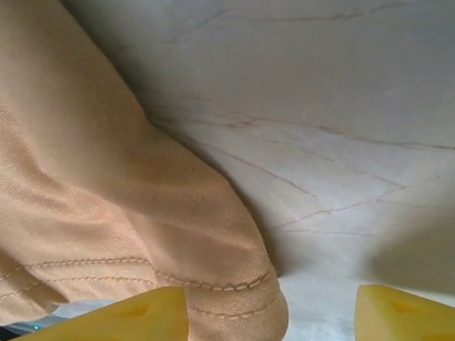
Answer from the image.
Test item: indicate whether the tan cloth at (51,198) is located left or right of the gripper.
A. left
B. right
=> A.
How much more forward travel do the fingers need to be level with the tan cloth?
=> 0.5 inches.
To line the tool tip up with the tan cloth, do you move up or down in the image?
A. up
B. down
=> A.
